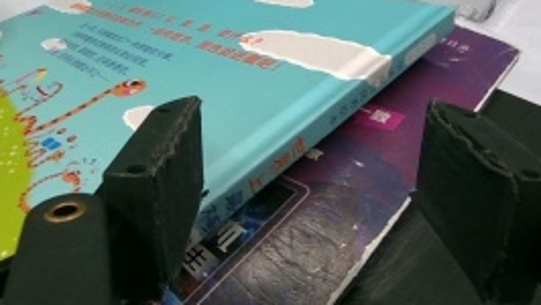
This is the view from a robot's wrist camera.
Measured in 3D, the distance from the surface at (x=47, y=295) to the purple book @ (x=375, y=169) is 111 mm.
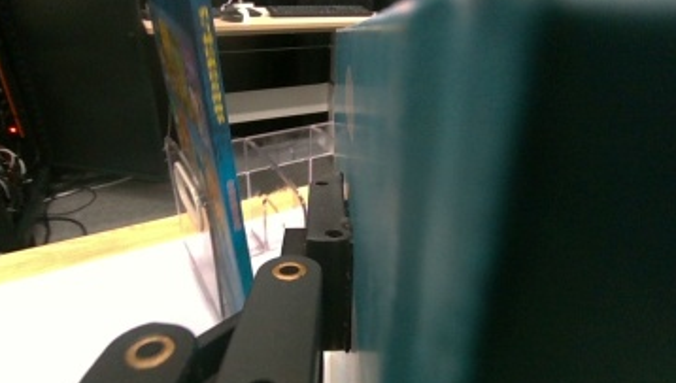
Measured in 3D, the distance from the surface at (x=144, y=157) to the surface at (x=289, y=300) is 1816 mm.
